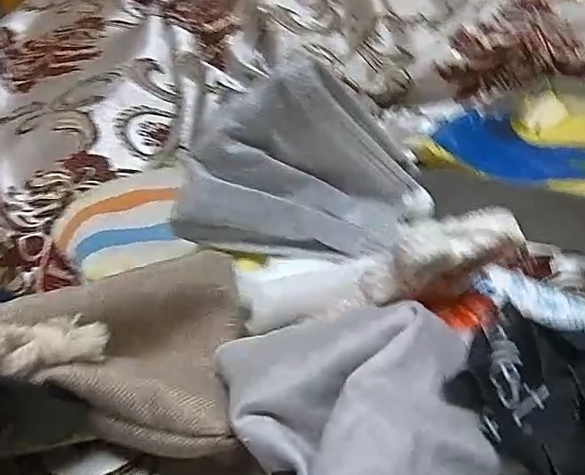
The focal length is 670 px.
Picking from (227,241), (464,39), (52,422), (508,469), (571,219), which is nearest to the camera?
(508,469)

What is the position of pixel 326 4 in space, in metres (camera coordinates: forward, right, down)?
(0.663, 0.033, -0.243)

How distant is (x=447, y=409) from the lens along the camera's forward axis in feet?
0.478

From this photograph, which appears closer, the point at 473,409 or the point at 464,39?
the point at 473,409

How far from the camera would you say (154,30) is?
599 millimetres

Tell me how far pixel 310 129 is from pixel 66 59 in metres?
0.380

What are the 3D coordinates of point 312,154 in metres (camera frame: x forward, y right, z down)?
(0.258, 0.008, -0.032)

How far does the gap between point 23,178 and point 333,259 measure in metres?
0.219

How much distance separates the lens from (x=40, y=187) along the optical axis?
377mm

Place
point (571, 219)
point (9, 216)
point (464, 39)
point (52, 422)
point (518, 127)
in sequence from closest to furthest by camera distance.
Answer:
point (52, 422), point (571, 219), point (9, 216), point (518, 127), point (464, 39)

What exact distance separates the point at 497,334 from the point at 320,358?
0.043 metres

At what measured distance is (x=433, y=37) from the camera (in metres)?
0.612

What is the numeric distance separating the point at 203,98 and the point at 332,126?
0.302m

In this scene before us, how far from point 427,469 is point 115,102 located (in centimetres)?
40.2

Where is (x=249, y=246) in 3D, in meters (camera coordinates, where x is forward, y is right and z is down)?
(0.267, -0.017, 0.003)

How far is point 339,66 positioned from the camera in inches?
23.27

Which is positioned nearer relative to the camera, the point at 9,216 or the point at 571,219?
the point at 571,219

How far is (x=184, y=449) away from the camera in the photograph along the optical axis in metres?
0.177

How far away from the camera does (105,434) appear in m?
0.191

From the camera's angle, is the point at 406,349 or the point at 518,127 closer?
the point at 406,349

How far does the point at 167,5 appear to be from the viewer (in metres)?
0.708

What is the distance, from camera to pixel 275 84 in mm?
241
